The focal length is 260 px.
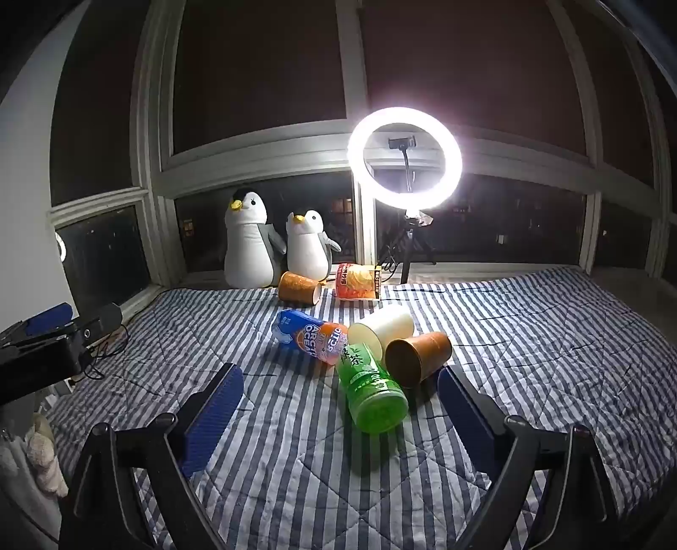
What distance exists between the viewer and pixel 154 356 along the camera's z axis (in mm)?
436

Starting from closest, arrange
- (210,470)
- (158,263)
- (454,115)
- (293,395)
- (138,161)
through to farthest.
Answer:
1. (210,470)
2. (293,395)
3. (454,115)
4. (138,161)
5. (158,263)

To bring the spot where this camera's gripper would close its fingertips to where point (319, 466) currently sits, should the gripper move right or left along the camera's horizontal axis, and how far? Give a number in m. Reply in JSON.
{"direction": "left", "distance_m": 0.024}

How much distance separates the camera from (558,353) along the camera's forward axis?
0.349m

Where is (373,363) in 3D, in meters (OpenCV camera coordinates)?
(0.044, 0.091, 0.329)

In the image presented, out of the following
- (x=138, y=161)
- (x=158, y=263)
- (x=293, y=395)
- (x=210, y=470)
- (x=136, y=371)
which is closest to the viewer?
(x=210, y=470)

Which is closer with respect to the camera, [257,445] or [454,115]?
[257,445]

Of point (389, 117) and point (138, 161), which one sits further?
point (138, 161)

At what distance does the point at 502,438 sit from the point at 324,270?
69.3 cm

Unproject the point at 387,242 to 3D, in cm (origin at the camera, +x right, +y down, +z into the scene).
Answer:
(14.1, -14.9, 75.6)

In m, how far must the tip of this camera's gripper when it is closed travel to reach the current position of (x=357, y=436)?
0.210

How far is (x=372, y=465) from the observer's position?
24.4 centimetres

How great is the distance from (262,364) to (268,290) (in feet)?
0.993

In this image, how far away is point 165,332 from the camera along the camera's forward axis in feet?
1.716

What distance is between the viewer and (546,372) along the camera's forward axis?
318 mm

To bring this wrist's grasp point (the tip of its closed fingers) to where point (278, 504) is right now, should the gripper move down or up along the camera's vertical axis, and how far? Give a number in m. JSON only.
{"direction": "down", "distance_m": 0.184}

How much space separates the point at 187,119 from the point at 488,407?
100.8cm

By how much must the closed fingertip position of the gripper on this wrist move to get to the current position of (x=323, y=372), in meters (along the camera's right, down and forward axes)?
(-0.028, 0.090, 0.271)

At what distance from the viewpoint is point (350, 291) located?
22.86 inches

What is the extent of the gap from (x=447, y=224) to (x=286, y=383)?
26.36 inches

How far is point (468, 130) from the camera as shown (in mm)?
588

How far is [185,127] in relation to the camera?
0.637 meters

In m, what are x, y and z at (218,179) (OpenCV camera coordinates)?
(-0.377, -0.355, 0.695)

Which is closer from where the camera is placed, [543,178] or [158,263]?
[543,178]

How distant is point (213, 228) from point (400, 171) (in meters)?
0.642

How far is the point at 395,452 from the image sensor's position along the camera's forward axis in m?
0.259

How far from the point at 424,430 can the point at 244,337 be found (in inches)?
14.98
